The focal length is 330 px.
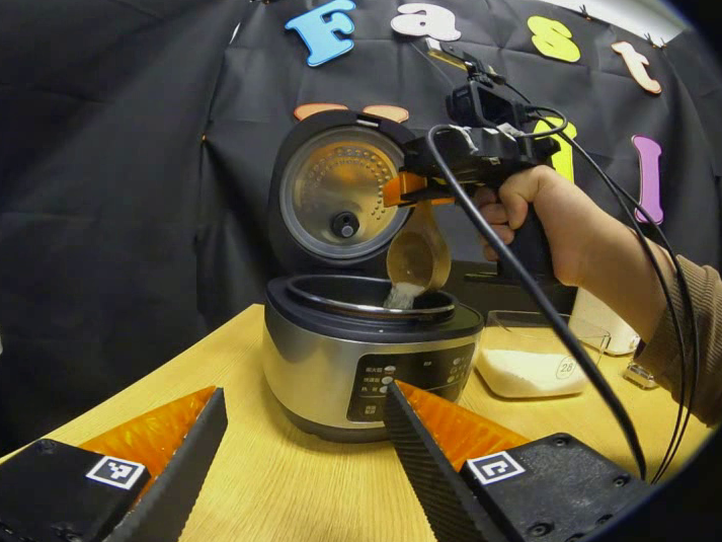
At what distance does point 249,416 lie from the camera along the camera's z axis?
27.4 cm

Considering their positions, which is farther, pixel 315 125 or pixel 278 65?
pixel 278 65

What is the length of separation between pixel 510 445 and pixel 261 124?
917 millimetres

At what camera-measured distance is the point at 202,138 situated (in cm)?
75.8

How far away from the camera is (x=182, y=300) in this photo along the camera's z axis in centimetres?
77.5

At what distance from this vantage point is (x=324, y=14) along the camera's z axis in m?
0.73

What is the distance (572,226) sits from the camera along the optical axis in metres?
0.19

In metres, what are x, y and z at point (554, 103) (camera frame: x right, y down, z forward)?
(0.566, -0.503, 0.656)

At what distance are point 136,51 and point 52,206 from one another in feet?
1.78

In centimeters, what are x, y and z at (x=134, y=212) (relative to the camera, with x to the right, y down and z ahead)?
(-55.4, -16.3, 63.4)

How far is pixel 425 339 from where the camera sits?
23.7 cm

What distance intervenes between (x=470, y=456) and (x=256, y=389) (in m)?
0.30

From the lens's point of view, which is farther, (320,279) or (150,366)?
(150,366)

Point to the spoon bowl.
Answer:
(418, 258)

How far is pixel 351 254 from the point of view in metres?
0.44

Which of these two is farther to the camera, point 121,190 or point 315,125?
point 121,190

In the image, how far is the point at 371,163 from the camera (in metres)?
0.40

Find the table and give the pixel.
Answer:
[290, 507]

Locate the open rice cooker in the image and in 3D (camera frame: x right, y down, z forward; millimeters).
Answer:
(371,355), at (9, 68, 222)

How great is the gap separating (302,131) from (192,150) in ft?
1.98
